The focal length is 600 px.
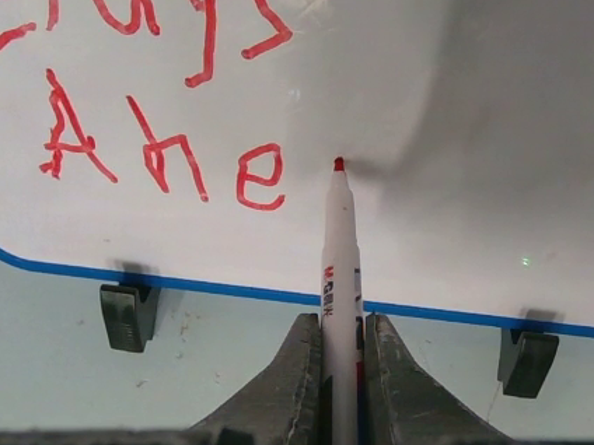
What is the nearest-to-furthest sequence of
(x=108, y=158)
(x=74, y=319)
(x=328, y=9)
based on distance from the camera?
(x=328, y=9) → (x=108, y=158) → (x=74, y=319)

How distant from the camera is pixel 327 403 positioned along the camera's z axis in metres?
0.089

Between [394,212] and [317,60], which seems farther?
[394,212]

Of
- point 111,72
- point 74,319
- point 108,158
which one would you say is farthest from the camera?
point 74,319

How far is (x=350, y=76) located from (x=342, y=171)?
28 millimetres

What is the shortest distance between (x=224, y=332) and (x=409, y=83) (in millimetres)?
129

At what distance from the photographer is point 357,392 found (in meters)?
0.094

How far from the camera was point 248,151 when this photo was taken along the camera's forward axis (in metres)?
0.183

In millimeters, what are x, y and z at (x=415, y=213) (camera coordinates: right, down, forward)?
(38, -3, 188)

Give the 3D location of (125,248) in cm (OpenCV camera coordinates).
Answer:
(-6.0, 1.0, 22.0)

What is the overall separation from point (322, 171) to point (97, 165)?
0.071 m

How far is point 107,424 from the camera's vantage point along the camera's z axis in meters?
0.241

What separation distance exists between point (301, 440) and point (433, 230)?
129mm

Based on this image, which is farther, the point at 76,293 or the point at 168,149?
the point at 76,293

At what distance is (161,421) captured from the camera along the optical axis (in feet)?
0.788

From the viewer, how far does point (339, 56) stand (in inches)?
6.18

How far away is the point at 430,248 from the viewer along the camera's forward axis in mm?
197

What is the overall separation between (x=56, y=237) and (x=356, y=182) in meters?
0.111

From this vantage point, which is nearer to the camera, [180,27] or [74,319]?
[180,27]

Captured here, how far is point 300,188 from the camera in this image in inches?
7.43

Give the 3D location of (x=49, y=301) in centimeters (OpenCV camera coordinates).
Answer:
(-9.9, 3.2, 24.9)

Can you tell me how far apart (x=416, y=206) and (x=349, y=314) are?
6.4 cm

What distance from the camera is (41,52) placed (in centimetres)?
17.1
